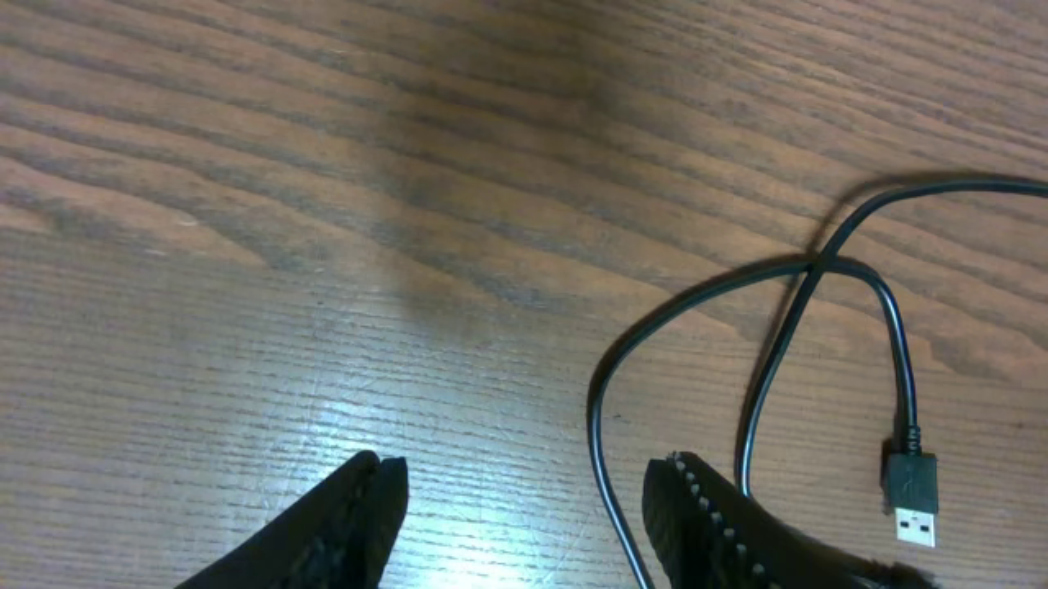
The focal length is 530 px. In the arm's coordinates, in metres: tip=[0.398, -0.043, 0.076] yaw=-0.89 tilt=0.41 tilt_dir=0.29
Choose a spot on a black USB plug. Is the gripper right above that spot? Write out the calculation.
Black USB plug: at (911, 485)
Going straight down, the gripper lands at: (484, 375)
Gap right in the image ≈ 0.162 m
Gap up in the image ≈ -0.046 m
Image right, in the arm's axes = (cos(yaw), sin(yaw)) = (cos(-0.89), sin(-0.89)) = (0.629, -0.777)
Image up, in the arm's axes = (-sin(yaw), cos(yaw)) = (0.777, 0.629)
Move = gap right × image right + gap up × image up = 0.162 × (0.629, -0.777) + (-0.046) × (0.777, 0.629) = (0.066, -0.155) m
New position = tip + move = (0.398, -0.043) + (0.066, -0.155) = (0.464, -0.198) m
Length of the move = √(0.066² + (-0.155)²) = 0.168 m
Lined up (within 0.02 m)? 0.168 ≥ 0.02, so no
